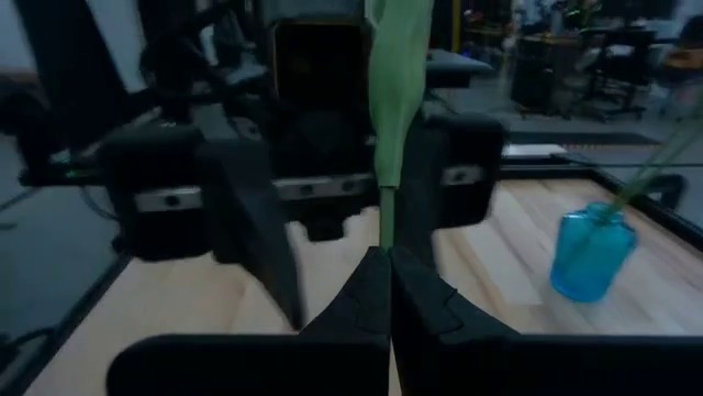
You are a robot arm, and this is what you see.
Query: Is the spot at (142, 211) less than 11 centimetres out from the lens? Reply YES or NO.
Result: NO
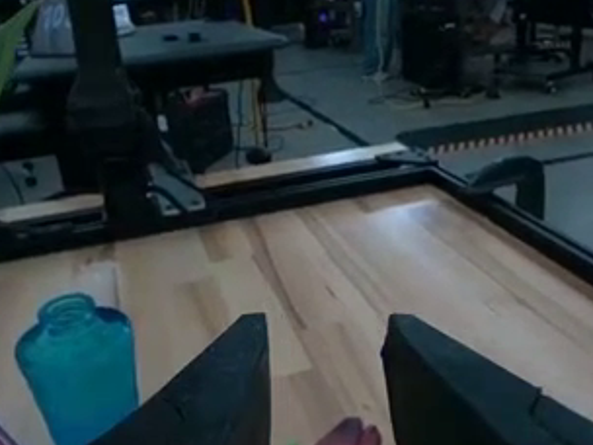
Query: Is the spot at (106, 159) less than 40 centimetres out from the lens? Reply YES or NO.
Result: NO
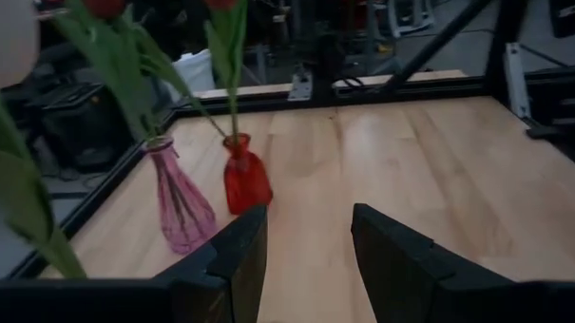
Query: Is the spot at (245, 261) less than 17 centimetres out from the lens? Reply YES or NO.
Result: YES
